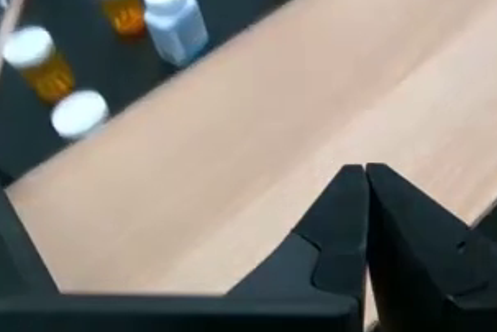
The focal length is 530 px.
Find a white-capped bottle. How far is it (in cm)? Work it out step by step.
Location: (174, 23)
Endpoints: (147, 29), (200, 9)
Size in pixels = √((200 − 147)² + (29 − 9)²) = 57 px
True size ≈ 5.4 cm
Distance = focal length × true size / size in pixels = 530 × 5.4 / 57 = 50.2 cm
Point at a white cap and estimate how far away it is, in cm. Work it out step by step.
Location: (81, 112)
Endpoints: (57, 129), (102, 99)
Size in pixels = √((102 − 57)² + (129 − 99)²) = 54 px
True size ≈ 4.3 cm
Distance = focal length × true size / size in pixels = 530 × 4.3 / 54 = 42.2 cm
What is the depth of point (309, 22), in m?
0.376
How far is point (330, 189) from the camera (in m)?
0.092
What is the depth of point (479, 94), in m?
0.324
